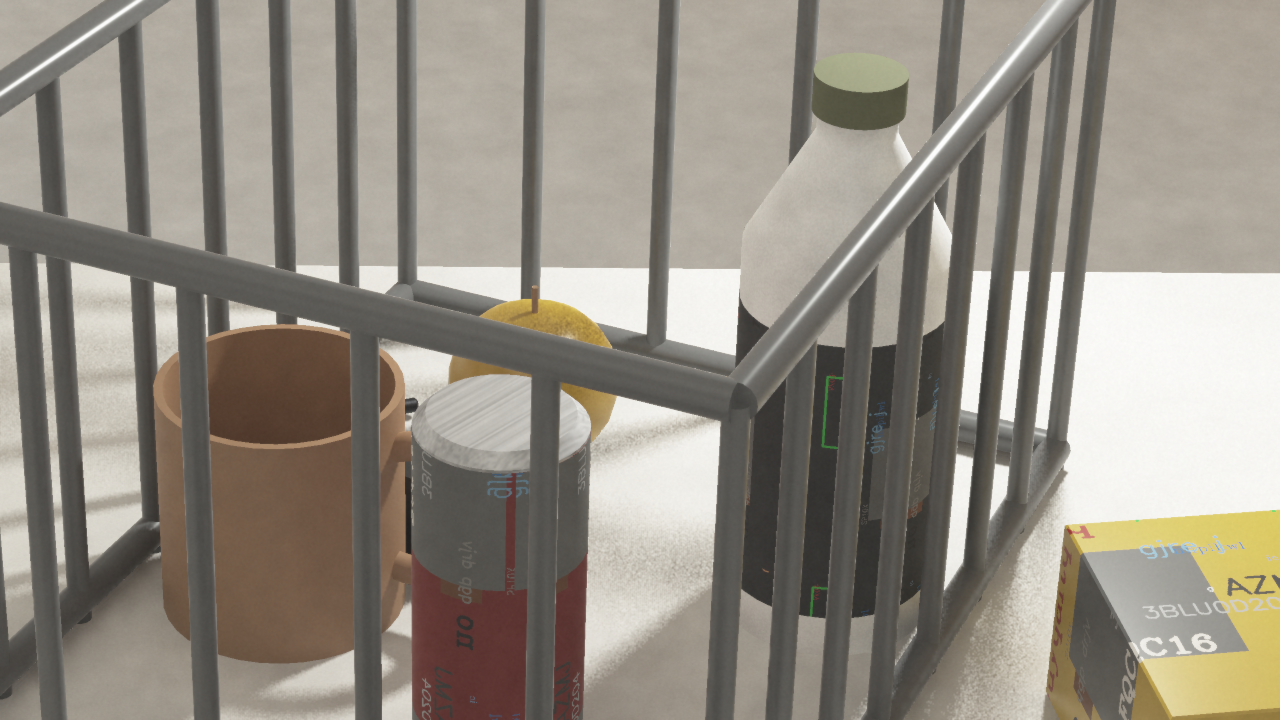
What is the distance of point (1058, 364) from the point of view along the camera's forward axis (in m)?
1.18

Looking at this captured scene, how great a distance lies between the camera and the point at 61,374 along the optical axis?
1050mm

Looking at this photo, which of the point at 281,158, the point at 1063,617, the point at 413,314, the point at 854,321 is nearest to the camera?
the point at 413,314

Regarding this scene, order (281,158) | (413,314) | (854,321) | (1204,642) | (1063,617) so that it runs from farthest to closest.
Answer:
1. (281,158)
2. (1063,617)
3. (1204,642)
4. (854,321)
5. (413,314)

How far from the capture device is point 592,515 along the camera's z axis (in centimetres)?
116.7

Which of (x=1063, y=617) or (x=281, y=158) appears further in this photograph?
(x=281, y=158)

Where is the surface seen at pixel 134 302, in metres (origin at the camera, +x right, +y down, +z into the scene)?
(-0.168, -0.019, 1.088)

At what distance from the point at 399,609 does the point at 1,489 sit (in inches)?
6.45

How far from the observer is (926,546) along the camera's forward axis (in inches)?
41.89

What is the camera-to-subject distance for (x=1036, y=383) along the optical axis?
1.14 metres

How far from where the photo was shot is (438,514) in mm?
958

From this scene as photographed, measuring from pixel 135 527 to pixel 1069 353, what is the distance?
0.34 meters

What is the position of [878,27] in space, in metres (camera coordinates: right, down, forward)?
(0.230, -0.320, 3.151)

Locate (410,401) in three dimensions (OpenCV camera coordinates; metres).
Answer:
(-0.086, 0.015, 1.218)

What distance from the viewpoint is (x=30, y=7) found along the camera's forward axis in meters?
3.13

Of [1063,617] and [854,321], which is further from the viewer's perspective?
[1063,617]

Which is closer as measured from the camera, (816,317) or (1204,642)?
(816,317)

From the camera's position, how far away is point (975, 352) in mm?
1280

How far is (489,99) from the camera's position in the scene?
2980 millimetres

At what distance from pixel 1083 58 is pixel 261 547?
214.4cm

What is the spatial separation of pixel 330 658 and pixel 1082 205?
0.31 m

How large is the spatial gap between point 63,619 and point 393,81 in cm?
195.8
